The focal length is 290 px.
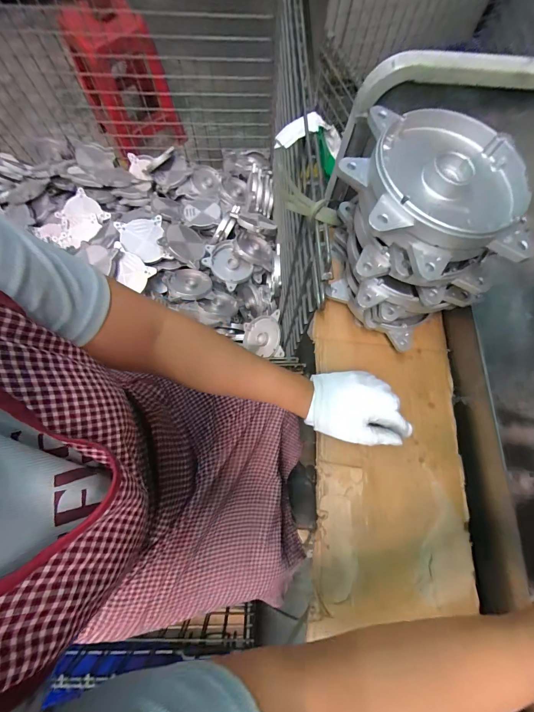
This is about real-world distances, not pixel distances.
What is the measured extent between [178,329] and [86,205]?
3.544 ft

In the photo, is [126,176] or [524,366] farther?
[126,176]

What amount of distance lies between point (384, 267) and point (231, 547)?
1.645 ft

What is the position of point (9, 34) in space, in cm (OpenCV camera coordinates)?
(-73.7, -92.2, 84.1)

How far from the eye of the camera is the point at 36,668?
166 mm

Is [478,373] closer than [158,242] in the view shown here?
Yes

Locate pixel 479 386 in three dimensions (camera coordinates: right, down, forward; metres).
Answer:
(0.294, 0.043, 0.406)

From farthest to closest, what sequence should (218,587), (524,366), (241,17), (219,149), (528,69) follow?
(219,149) > (241,17) > (218,587) > (524,366) > (528,69)

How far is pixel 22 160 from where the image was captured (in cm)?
114.0

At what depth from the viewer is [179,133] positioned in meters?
1.121

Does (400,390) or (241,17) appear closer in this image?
(400,390)

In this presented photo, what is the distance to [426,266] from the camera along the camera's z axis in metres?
0.263

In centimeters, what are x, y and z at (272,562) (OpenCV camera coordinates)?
(1.0, 38.0, 54.1)

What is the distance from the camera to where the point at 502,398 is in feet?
1.254

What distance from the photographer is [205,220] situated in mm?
1068

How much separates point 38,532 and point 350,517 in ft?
1.065

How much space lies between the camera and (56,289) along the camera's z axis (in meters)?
0.236

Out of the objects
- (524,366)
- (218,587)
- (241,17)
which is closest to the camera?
(524,366)

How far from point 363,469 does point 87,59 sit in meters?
1.366

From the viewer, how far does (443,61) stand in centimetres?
28.8

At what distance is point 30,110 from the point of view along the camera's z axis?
40.85 inches

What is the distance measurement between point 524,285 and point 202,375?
0.466 metres

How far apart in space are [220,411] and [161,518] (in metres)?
0.178
